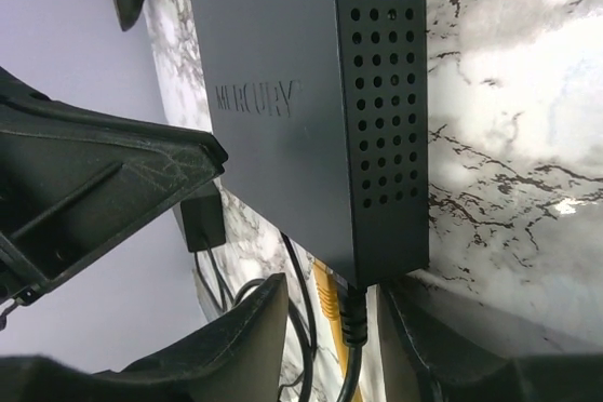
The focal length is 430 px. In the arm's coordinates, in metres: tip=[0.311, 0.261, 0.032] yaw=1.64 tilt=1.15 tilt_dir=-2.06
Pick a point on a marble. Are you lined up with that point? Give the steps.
Marble: at (560, 74)
Spot straight below the gripper: (336, 282)
Error right in the image ≈ 0.066 m
Error up in the image ≈ 0.070 m
Image right, in the arm's axes = (cos(yaw), sin(yaw)) = (cos(1.64), sin(1.64)) = (-0.069, 0.998)
Image up, in the arm's axes = (-sin(yaw), cos(yaw)) = (-0.998, -0.069)
Move = error right · image right + error up · image up = 0.066 · (-0.069, 0.998) + 0.070 · (-0.998, -0.069) = (-0.074, 0.061) m
Goal = tip + move = (0.311, 0.261) + (-0.074, 0.061) = (0.237, 0.322) m
Length of the move = √((-0.074)² + 0.061²) = 0.096 m
Lined up (within 0.02 m)? 0.096 ≥ 0.02, so no
